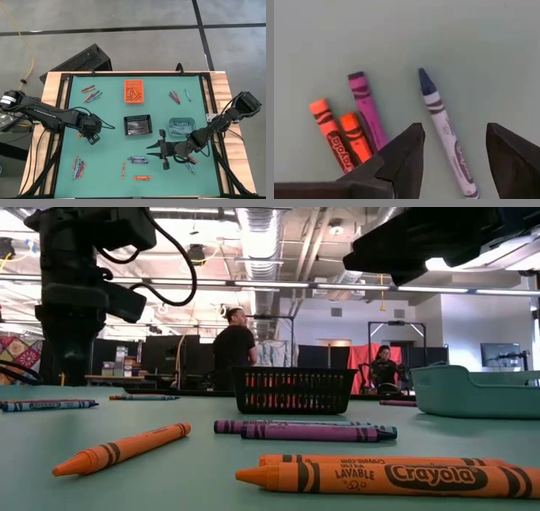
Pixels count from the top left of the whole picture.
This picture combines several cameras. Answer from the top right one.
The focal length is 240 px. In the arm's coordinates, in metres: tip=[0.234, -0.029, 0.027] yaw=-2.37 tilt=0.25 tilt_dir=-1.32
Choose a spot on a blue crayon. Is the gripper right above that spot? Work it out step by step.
Blue crayon: at (446, 139)
Going straight down, the gripper lands at: (448, 126)
Offset right in the picture: about -0.001 m
Offset up in the picture: about -0.007 m
Picture right, in the arm's axes = (cos(yaw), sin(yaw)) = (cos(-2.37), sin(-2.37)) = (-0.717, -0.697)
Picture up, in the arm's axes = (-sin(yaw), cos(yaw)) = (0.697, -0.717)
Move = offset right * picture right + offset up * picture up = -0.001 * (-0.717, -0.697) + (-0.007) * (0.697, -0.717) = (-0.004, 0.006) m
New position = tip + move = (0.234, -0.029) + (-0.004, 0.006) = (0.230, -0.023) m
Length of the move = sqrt((-0.004)^2 + 0.006^2) = 0.007 m
Lined up (within 0.02 m)? 0.007 < 0.02, so yes
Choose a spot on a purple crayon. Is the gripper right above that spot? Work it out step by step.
Purple crayon: at (366, 108)
Going straight down, the gripper lands at: (448, 126)
Offset right in the picture: about -0.043 m
Offset up in the picture: about 0.011 m
Picture right, in the arm's axes = (cos(yaw), sin(yaw)) = (cos(-2.37), sin(-2.37)) = (-0.717, -0.697)
Picture up, in the arm's axes = (-sin(yaw), cos(yaw)) = (0.697, -0.717)
Move = offset right * picture right + offset up * picture up = -0.043 * (-0.717, -0.697) + 0.011 * (0.697, -0.717) = (0.038, 0.022) m
New position = tip + move = (0.234, -0.029) + (0.038, 0.022) = (0.272, -0.007) m
Length of the move = sqrt(0.038^2 + 0.022^2) = 0.044 m
Lined up (within 0.02 m)? 0.044 >= 0.02, so no
